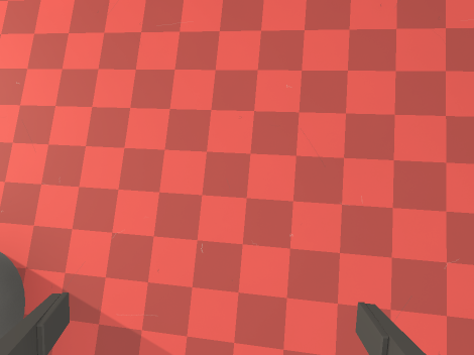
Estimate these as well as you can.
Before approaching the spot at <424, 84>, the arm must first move 12.1 cm right and 8.5 cm up.
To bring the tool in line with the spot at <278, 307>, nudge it right.
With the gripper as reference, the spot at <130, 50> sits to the left.
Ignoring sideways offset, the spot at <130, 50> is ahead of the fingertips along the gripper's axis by 16.3 cm.
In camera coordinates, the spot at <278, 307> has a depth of 25.5 cm.
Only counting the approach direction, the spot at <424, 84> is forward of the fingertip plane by 11.6 cm.
